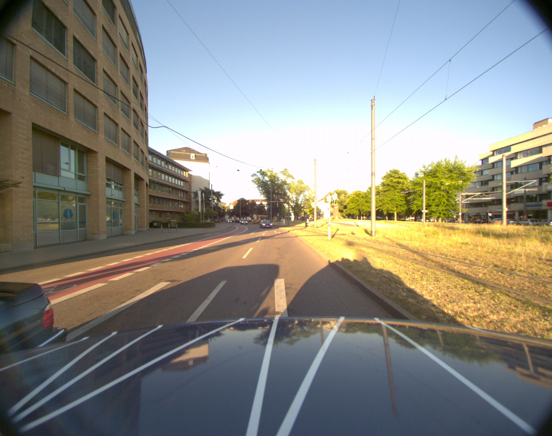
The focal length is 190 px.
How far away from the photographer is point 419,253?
9.19 meters

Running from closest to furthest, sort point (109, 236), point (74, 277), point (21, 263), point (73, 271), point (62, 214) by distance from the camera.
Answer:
1. point (74, 277)
2. point (73, 271)
3. point (21, 263)
4. point (62, 214)
5. point (109, 236)

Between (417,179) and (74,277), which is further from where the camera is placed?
(417,179)

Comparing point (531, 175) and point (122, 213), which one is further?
point (531, 175)

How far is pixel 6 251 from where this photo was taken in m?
9.43

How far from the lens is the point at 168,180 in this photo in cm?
4756

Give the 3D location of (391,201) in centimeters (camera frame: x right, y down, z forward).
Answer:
(3473, -553, 5898)

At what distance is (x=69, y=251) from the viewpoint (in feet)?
34.9

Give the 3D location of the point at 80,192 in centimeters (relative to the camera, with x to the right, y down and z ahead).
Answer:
(-1427, -202, 1408)

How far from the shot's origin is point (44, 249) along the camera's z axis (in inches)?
437

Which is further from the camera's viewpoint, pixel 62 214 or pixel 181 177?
pixel 181 177

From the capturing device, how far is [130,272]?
21.7 ft

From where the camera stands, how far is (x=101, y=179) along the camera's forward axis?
15.3 metres

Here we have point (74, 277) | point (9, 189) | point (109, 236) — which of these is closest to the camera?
point (74, 277)

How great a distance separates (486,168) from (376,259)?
9750 cm

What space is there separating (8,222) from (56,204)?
319cm

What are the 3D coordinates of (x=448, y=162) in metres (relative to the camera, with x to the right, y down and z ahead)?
(40.87, -13.71, 46.19)

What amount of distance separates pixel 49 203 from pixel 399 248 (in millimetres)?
20918

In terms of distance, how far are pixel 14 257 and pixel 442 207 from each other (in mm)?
64068

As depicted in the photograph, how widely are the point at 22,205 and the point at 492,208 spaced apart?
9707 centimetres

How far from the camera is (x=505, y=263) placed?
7.04m

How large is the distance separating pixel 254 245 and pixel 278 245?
1606mm

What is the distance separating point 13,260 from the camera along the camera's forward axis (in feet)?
27.6
